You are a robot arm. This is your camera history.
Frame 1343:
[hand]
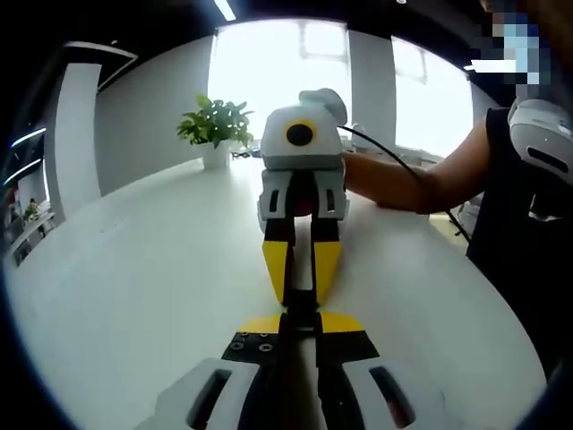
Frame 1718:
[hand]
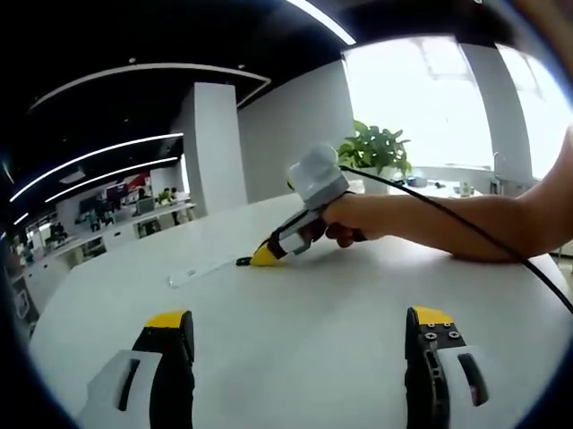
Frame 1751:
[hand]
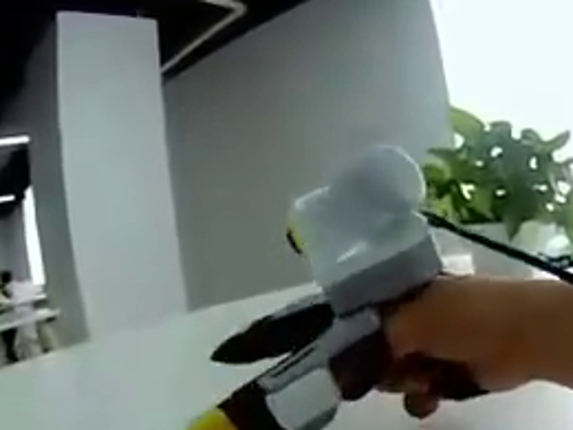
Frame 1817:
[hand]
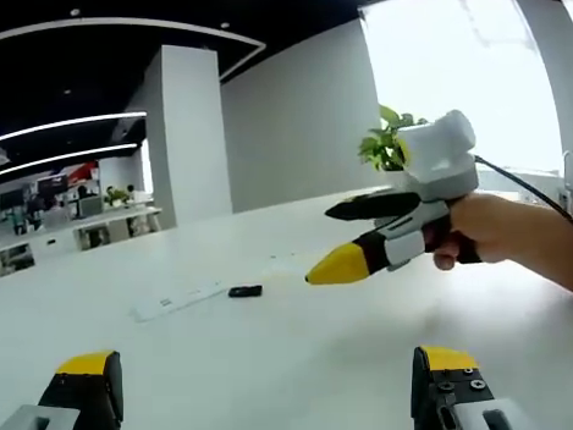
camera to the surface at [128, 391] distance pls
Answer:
13.7 centimeters.
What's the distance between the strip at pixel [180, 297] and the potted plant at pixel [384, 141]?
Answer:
84.0 centimeters.
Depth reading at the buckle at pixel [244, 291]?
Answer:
30.9 centimeters.
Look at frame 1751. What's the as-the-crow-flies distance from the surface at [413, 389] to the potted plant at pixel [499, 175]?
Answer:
65.7 centimeters.
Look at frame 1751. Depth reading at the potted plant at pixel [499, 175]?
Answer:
79.4 centimeters.
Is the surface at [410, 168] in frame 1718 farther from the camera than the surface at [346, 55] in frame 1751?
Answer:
No.
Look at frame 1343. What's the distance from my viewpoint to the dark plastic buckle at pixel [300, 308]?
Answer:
13.2 centimeters.
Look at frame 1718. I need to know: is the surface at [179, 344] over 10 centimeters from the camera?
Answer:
No.
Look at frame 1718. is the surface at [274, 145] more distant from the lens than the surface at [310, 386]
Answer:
Yes.
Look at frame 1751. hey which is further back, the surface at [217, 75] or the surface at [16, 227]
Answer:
The surface at [16, 227].
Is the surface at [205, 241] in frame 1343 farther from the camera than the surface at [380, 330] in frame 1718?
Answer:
Yes.
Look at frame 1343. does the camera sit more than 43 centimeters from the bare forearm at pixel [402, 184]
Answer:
No.
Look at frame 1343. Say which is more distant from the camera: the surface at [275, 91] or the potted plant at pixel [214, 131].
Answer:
The surface at [275, 91].
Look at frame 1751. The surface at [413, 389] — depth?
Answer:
24.4 centimeters.
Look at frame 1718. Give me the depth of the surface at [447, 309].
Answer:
13.0 centimeters.
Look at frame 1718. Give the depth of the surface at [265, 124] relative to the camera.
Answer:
291.9 centimeters.
